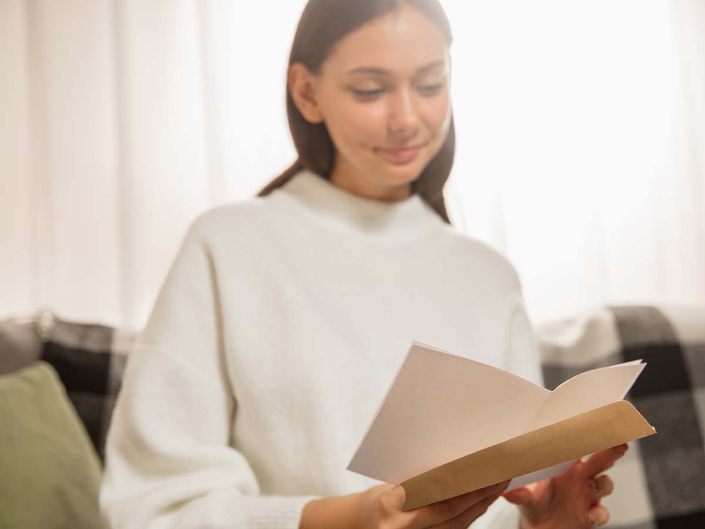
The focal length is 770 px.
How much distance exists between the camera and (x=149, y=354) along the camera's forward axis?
104 cm

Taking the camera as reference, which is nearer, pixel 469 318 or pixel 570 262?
pixel 469 318

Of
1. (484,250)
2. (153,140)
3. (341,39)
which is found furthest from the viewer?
(153,140)

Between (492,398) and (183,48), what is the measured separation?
138 cm

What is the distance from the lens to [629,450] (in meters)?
1.43

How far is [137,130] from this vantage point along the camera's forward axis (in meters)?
1.81

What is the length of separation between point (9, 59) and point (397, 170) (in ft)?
3.93

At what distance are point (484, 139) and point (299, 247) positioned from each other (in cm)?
84

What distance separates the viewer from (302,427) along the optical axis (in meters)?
1.06

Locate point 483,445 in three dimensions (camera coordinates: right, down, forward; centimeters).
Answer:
(13, 18, 78)

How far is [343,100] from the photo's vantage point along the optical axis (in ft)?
3.43

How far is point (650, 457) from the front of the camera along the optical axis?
143 centimetres

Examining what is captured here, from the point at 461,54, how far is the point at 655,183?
0.57m

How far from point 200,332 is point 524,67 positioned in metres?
1.17

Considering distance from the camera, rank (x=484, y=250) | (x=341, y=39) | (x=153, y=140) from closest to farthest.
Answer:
(x=341, y=39) → (x=484, y=250) → (x=153, y=140)

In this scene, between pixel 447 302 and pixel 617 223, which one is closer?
pixel 447 302

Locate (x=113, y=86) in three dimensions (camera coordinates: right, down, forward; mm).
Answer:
(-571, -426, 1837)

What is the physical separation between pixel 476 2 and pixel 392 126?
38.5 inches

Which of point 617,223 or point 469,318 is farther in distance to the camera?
point 617,223

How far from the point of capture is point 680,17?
6.43 ft

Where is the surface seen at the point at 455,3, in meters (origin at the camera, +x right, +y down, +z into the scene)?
(0.25, -0.63, 1.86)

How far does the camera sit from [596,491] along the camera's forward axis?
98 centimetres

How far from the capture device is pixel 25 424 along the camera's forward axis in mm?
1234
